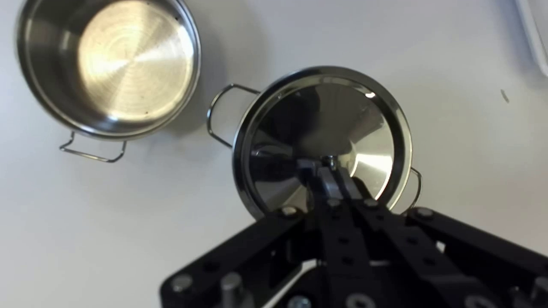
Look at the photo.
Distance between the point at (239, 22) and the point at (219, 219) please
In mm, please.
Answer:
About 145 millimeters apart.
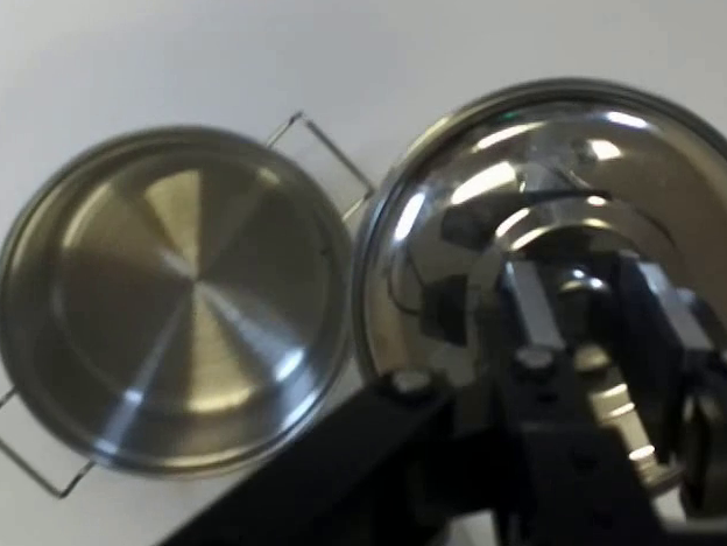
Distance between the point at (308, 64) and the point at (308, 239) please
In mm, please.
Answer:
About 64 millimeters apart.
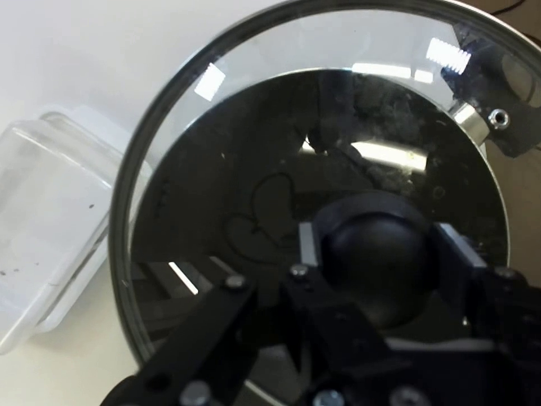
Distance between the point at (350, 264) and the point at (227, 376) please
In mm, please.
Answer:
About 69 millimeters apart.
